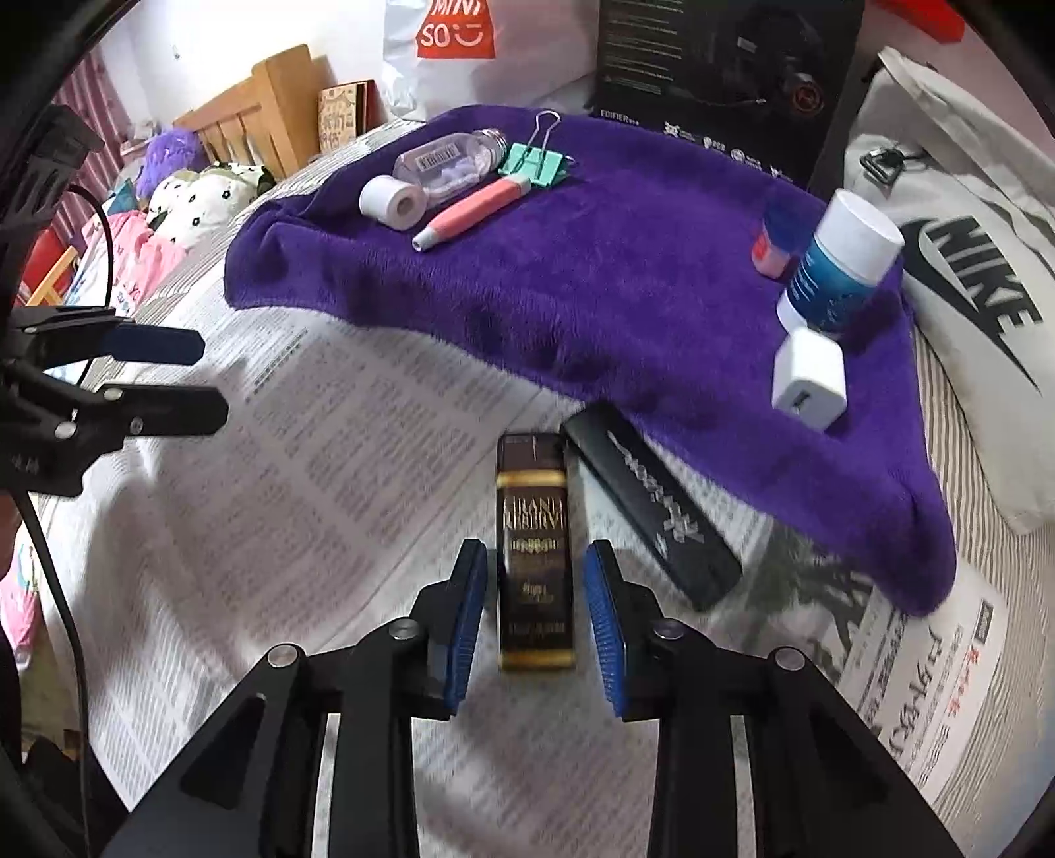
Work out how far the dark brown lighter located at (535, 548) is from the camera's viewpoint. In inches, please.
4.6 in

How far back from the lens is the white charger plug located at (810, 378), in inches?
4.7 in

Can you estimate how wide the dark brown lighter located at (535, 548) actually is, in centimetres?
2.1 cm

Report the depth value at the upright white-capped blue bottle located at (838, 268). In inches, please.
4.7 in

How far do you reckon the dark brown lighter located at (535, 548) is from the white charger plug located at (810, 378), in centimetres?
11.3 cm

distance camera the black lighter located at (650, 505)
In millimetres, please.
122 mm

